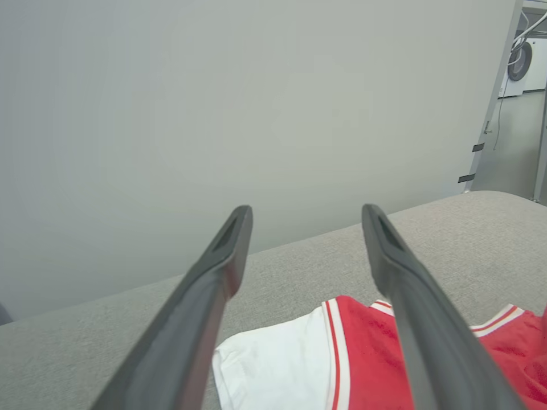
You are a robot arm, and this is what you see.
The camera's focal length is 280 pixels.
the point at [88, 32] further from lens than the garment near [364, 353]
Yes
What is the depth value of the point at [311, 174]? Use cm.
61.4 cm
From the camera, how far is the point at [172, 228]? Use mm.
584 mm
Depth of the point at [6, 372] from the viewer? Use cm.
28.2 cm
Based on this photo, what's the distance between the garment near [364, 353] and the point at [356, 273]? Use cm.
12.0 cm
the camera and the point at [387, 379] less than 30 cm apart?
Yes
